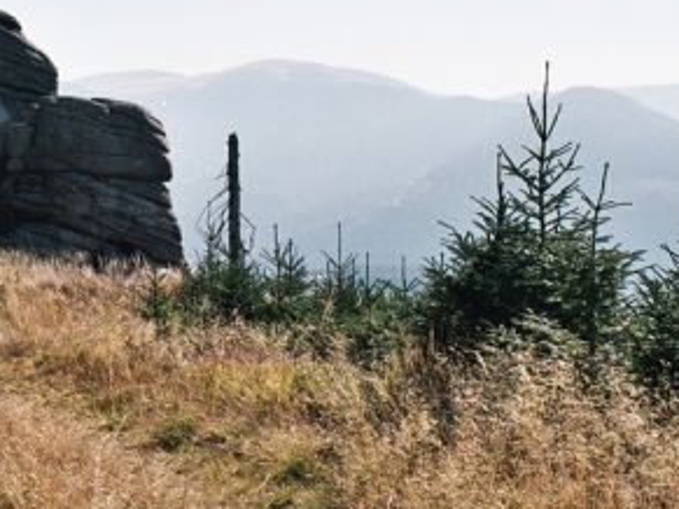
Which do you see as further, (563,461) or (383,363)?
(383,363)

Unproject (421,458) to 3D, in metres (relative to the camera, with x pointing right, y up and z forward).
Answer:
(0.65, -1.66, 8.46)

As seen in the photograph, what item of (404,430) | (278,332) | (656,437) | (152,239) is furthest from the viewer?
(152,239)

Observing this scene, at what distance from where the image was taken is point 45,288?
2184cm

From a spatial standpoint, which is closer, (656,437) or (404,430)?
(656,437)

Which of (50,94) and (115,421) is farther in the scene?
(50,94)

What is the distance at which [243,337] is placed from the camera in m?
15.5

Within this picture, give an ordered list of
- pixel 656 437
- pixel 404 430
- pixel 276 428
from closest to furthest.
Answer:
pixel 656 437
pixel 404 430
pixel 276 428

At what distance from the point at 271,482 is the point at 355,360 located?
4.60 m

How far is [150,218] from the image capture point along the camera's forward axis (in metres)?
37.1

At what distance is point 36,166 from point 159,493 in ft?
98.6

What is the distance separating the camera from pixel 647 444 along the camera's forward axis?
744cm

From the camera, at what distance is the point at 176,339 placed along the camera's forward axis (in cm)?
1536

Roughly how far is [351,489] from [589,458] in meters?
1.91

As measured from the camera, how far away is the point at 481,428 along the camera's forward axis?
29.6 feet

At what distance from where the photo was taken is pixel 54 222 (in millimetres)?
35220

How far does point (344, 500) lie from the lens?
335 inches

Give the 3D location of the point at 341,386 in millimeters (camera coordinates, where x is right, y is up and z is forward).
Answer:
(12, -1462, 11401)

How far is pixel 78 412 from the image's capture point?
12.4 m

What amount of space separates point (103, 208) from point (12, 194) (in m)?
3.30

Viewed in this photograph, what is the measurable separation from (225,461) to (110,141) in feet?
93.9

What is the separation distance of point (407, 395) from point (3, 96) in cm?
3042

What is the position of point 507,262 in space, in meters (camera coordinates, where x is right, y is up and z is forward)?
(2.04, -0.09, 12.59)
